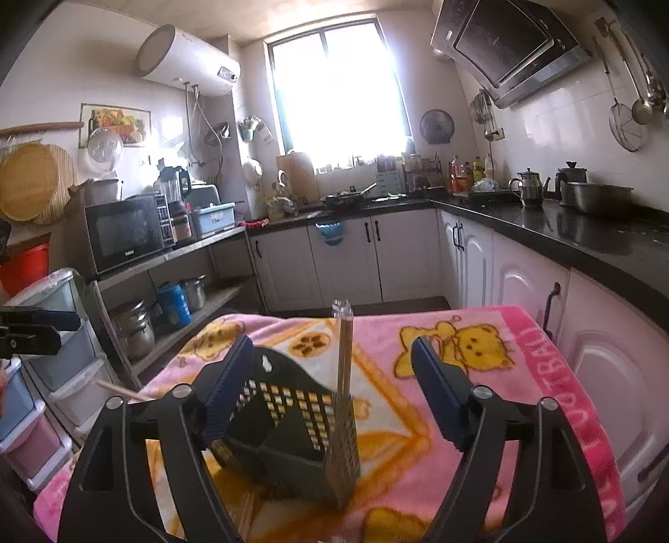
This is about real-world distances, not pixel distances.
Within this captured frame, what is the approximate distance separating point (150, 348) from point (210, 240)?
684 mm

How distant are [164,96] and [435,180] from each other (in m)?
2.151

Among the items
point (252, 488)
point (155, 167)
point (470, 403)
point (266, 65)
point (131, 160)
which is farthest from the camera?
point (266, 65)

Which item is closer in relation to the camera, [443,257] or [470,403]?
[470,403]

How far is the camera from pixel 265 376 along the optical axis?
0.241 m

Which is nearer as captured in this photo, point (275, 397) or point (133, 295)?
point (275, 397)

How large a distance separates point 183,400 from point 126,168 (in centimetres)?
163.6

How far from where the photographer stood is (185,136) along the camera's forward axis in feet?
4.885

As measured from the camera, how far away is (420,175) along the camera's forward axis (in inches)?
70.54

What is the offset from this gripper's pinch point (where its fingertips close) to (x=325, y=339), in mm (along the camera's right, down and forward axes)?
(-15, 98, 394)

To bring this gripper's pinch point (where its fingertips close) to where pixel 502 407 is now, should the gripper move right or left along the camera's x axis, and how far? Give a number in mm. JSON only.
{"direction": "right", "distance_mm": 54}

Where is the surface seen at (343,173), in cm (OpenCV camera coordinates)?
(9.7, -84.5, 201.3)

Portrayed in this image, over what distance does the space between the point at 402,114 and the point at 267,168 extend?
1259 mm

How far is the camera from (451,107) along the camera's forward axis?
63.23 inches

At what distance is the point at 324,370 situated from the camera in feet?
1.393

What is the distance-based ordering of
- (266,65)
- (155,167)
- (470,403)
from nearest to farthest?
(470,403), (155,167), (266,65)

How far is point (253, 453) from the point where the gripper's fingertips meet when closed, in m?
0.151

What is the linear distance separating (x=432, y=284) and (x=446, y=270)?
0.616ft

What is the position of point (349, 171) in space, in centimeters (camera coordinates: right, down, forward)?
(14.5, -85.8, 199.6)

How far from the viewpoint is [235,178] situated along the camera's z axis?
1.843 metres

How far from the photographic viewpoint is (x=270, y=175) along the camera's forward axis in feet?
6.788

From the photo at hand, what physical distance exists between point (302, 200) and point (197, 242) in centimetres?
108.2

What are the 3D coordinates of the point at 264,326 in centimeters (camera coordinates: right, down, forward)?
(-17.0, 13.0, 62.1)

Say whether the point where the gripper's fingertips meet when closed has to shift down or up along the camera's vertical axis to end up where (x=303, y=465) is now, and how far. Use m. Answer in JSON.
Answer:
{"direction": "down", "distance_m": 0.110}

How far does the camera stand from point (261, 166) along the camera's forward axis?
2054 millimetres

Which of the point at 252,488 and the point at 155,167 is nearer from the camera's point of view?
the point at 252,488

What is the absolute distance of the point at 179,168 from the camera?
1.099 m
